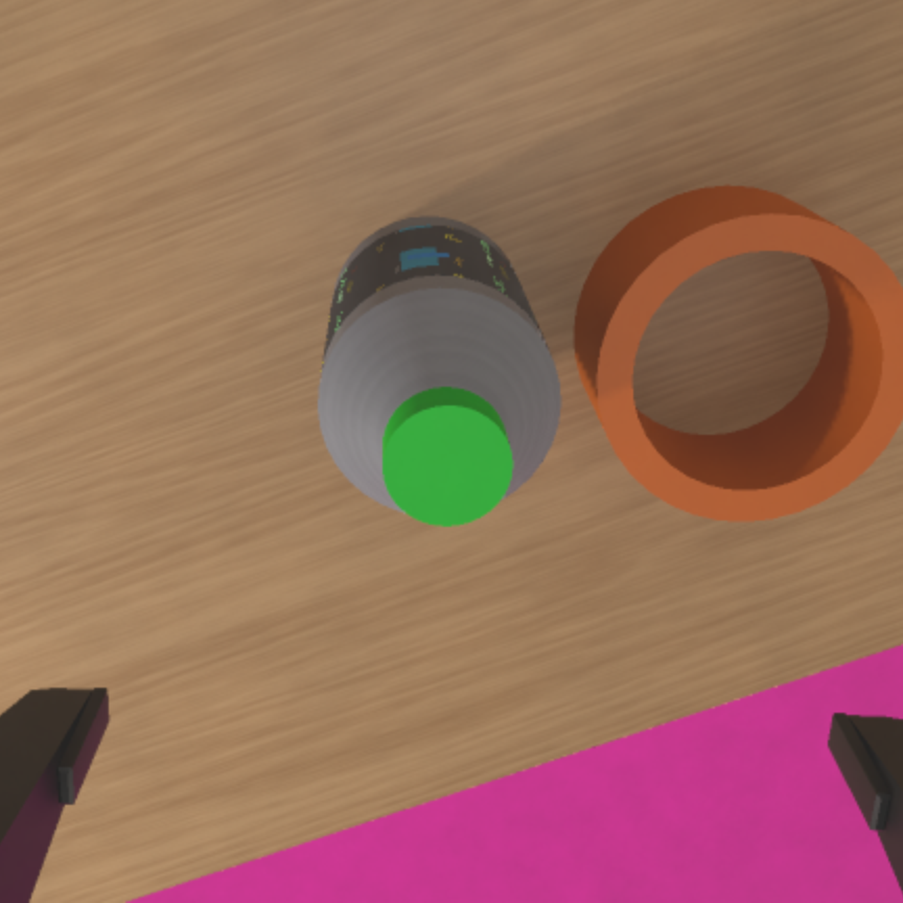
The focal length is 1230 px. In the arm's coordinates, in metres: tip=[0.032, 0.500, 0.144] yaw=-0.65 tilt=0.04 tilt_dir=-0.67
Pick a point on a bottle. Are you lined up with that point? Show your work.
Bottle: pixel (435, 373)
Spot straight below the gripper: (437, 428)
Offset right in the picture ≈ 0.000 m
Offset up in the picture ≈ 0.006 m
Picture right, in the arm's axes = (cos(yaw), sin(yaw)) = (cos(-0.65), sin(-0.65)) = (0.796, -0.605)
Picture up, in the arm's axes = (-sin(yaw), cos(yaw)) = (0.605, 0.796)
Move = offset right × picture right + offset up × picture up = 0.000 × (0.796, -0.605) + 0.006 × (0.605, 0.796) = (0.004, 0.005) m
Goal = tip + move = (0.032, 0.500) + (0.004, 0.005) = (0.036, 0.505) m
Distance to move = √(0.004² + 0.005²) = 0.006 m
Lined up (within 0.02 m)? 0.006 < 0.02, so yes
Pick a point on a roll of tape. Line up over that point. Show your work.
Roll of tape: pixel (807, 425)
Spot straight below the gripper: (437, 428)
Offset right in the picture ≈ 0.129 m
Offset up in the picture ≈ -0.038 m
Picture right, in the arm's axes = (cos(yaw), sin(yaw)) = (cos(-0.65), sin(-0.65)) = (0.796, -0.605)
Picture up, in the arm's axes = (-sin(yaw), cos(yaw)) = (0.605, 0.796)
Move = offset right × picture right + offset up × picture up = 0.129 × (0.796, -0.605) + (-0.038) × (0.605, 0.796) = (0.080, -0.108) m
Goal = tip + move = (0.032, 0.500) + (0.080, -0.108) = (0.112, 0.392) m
Distance to move = √(0.080² + (-0.108)²) = 0.134 m
Lined up to begin with (within 0.02 m)? 0.134 ≥ 0.02, so no
